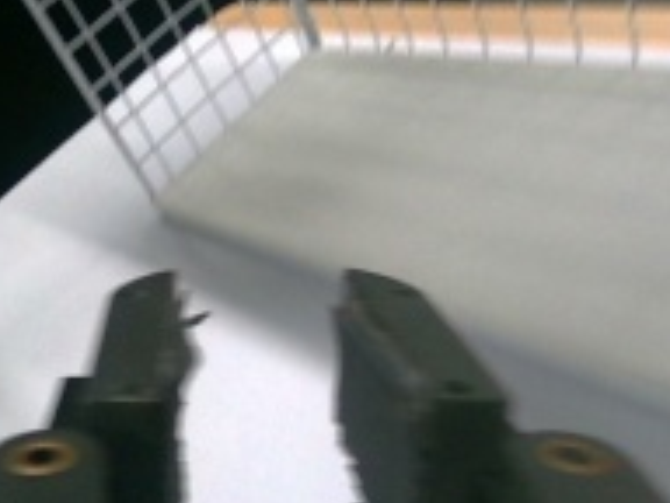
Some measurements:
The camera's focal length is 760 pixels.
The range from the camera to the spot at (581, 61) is 389 mm.
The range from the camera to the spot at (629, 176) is 322 mm.
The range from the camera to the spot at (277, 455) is 296 mm.
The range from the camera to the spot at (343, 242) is 354 mm.
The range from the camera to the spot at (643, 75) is 365 mm.
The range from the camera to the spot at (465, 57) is 427 mm.
